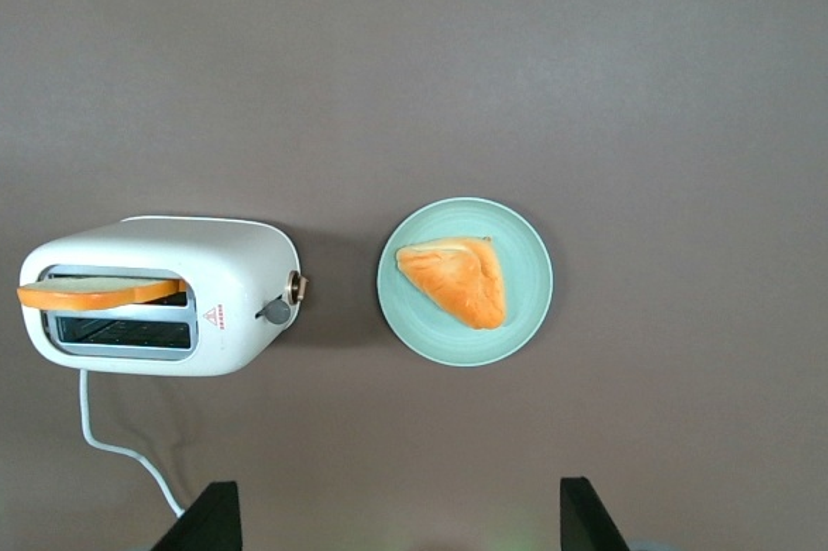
1. To stop the triangular golden pastry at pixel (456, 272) from being pushed sideways into the toaster, which side of the triangular golden pastry should a stopper go on, right or left, as the camera sees it?
left
2. In the image, which direction should the triangular golden pastry be nudged to increase its distance from the toaster, left or right?
right
